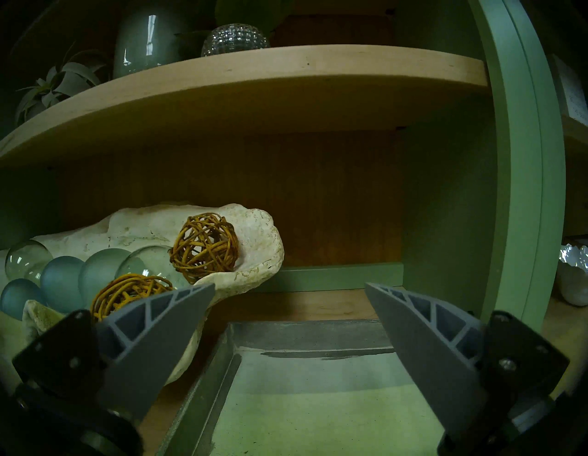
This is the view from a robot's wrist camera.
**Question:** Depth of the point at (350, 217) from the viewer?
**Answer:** 0.479 m

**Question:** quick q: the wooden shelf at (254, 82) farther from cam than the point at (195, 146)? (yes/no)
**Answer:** no

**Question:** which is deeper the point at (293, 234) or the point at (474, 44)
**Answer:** the point at (293, 234)

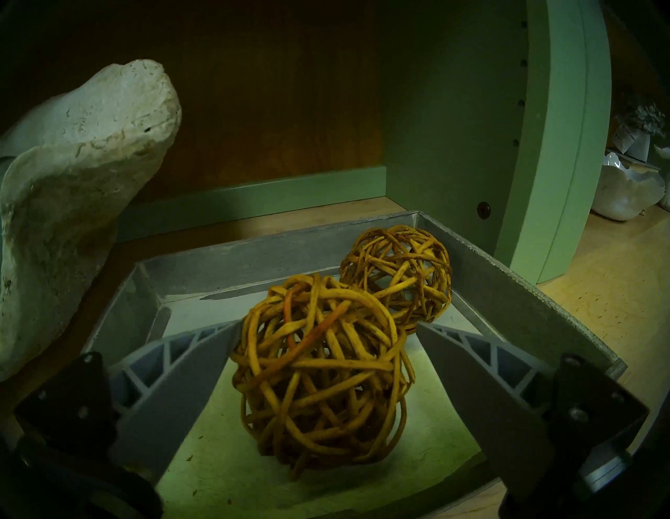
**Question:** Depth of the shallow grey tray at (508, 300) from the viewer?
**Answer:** 0.160 m

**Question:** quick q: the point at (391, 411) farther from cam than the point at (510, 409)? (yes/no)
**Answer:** yes

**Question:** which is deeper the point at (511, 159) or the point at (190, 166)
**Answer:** the point at (190, 166)

